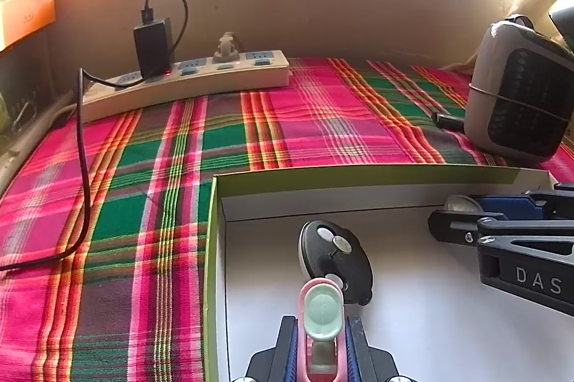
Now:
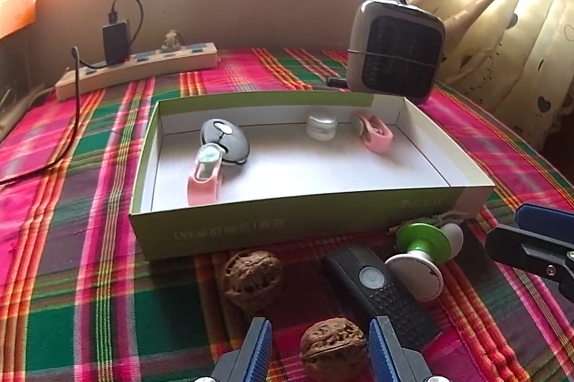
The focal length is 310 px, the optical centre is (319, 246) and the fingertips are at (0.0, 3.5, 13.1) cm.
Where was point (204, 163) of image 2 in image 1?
[322, 340]
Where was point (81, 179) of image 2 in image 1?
[105, 294]
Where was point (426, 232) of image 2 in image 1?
out of view
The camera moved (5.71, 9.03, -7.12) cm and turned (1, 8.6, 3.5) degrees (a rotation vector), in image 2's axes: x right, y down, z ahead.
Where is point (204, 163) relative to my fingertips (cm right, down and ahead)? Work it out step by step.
Match in image 1: (322, 340)
Lens distortion: small
Without the rotation = (322, 340) rotated by (-1, -8.6, -3.5) degrees = (281, 348)
Disparity in y = 348 − 163 = 185 px
Pixels from centre = 348 − 246 = 102 px
Depth = (focal length × move down − pixels from centre × move ahead) / disparity = (310 × 9.03 − 102 × (-7.12)) / 185 = (2799.3 − (-726.24)) / 185 = 3525.54 / 185 = 19.1 cm
Right of the camera ≈ -7.7 cm
Down from the camera ≈ -5.6 cm
Offset = (right, down, depth) − fingertips = (-7.7, -5.6, 19.1) − (0.0, 3.5, 13.1) = (-7.7, -9.1, 6.0) cm
Between the fingers? no
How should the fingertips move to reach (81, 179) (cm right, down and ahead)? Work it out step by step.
Match in image 1: (105, 294)
Lens distortion: too large to triangulate
Depth by eye ≈ 19.1 cm
Right of the camera ≈ -19.1 cm
Down from the camera ≈ -5.4 cm
Offset = (right, down, depth) − fingertips = (-19.1, -5.4, 19.1) − (0.0, 3.5, 13.1) = (-19.1, -8.9, 6.0) cm
Between the fingers? no
